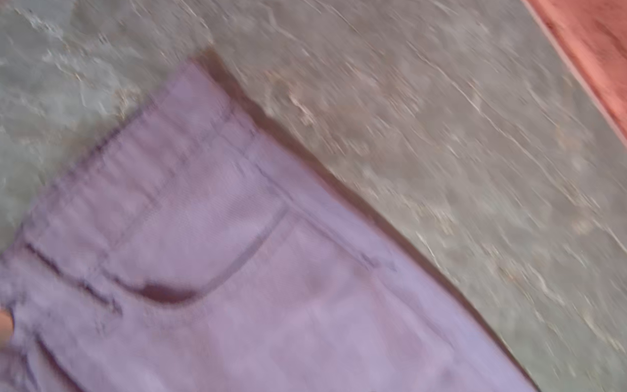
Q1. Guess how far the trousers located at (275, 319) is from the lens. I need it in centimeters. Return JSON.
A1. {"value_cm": 20.7}

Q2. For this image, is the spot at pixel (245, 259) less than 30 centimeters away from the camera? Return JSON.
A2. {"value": true}

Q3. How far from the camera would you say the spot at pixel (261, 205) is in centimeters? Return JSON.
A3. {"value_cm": 21.2}

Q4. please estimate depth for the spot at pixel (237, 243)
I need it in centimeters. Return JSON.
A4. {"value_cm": 20.4}

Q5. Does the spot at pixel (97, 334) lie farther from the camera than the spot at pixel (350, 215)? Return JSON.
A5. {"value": false}

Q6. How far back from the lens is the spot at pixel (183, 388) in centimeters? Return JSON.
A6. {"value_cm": 18.5}

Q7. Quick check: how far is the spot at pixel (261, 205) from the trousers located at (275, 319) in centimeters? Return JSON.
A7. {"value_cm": 6.8}

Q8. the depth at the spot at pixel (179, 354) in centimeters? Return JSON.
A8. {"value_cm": 18.6}

